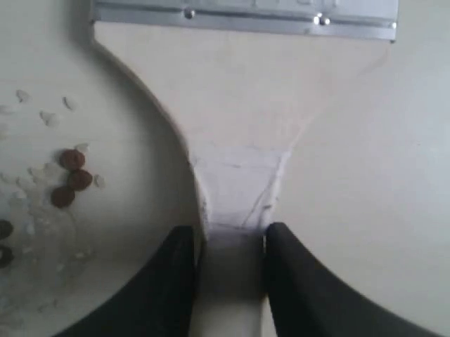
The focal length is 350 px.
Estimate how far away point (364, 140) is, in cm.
13.4
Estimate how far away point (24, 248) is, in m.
0.12
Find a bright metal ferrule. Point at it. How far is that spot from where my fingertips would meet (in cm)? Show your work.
Where the fingertips would meet: at (228, 252), depth ≈ 12.0 cm
Bright metal ferrule: at (246, 17), depth ≈ 10.1 cm
Ahead = object depth - fingertip depth = 10.1 - 12.0 = -1.9 cm
Right of the fingertips ≈ 0.5 cm
Down from the fingertips ≈ -7.4 cm
Distance = √(ahead² + right² + down²) = √((-1.9)² + 0.5² + (-7.4)²) = 7.7 cm
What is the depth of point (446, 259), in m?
0.15
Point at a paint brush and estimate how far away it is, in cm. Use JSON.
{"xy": [239, 105], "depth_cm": 10.3}
